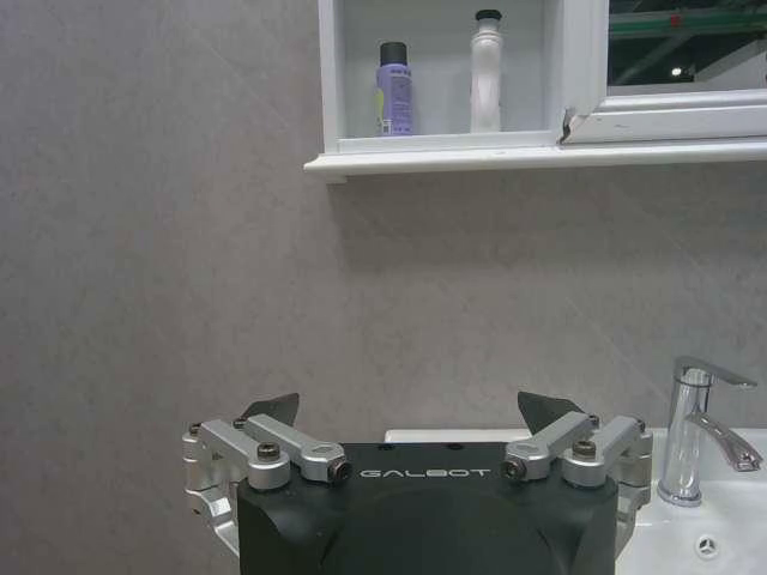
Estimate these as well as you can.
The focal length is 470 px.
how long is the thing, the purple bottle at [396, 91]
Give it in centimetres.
11.2 cm
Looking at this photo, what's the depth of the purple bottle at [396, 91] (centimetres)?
56.5 cm
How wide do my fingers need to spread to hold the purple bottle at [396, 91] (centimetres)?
4.1 cm
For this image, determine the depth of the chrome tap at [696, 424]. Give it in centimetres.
55.9 cm
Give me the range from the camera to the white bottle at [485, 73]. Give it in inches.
21.5 in
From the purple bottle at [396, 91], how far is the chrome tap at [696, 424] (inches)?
21.2 in
